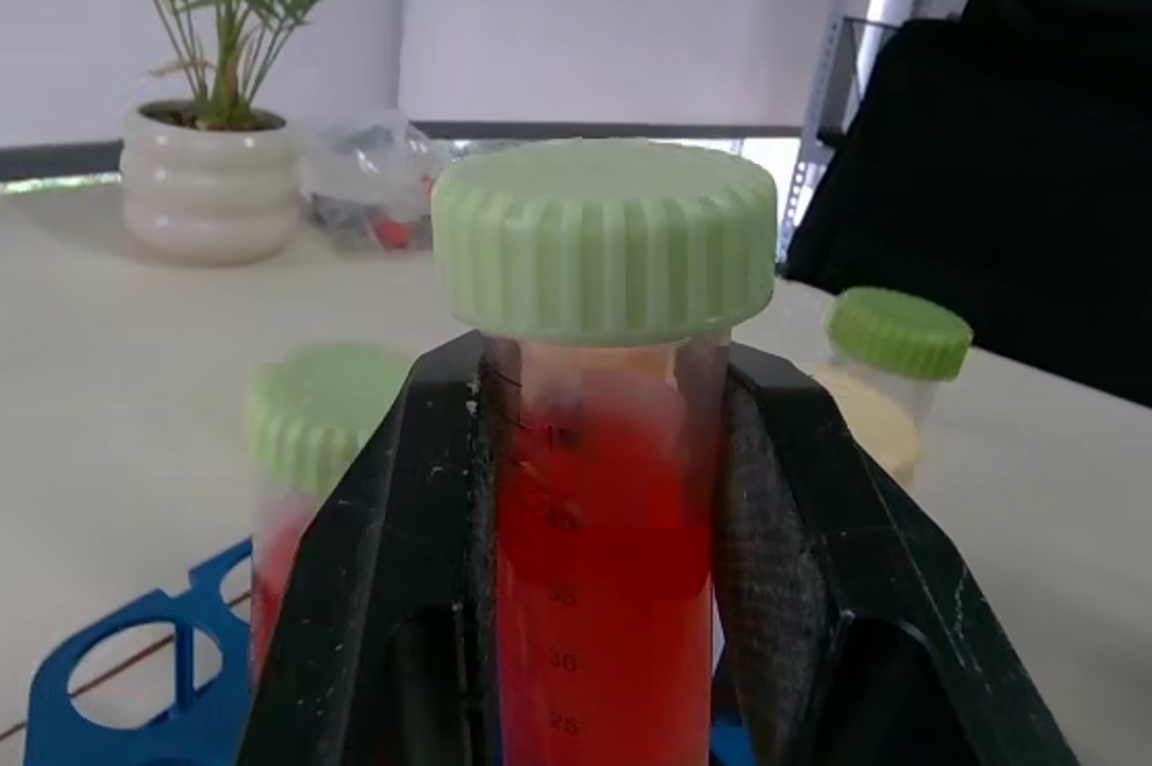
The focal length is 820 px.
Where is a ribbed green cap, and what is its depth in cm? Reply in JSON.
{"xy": [568, 243], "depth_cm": 7.1}
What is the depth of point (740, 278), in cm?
7.5
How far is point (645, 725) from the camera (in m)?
0.09
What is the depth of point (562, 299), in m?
0.07
